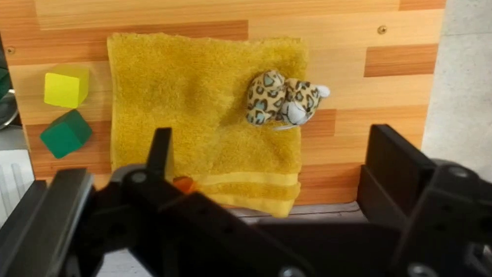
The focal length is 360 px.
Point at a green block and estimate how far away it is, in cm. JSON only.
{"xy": [66, 135], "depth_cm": 33.3}
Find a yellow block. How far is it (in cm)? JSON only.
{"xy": [66, 89], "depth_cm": 32.2}
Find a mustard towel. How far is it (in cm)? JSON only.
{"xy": [181, 76], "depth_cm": 32.9}
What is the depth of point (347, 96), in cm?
33.8
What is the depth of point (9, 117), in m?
0.399
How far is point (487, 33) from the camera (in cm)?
99.3
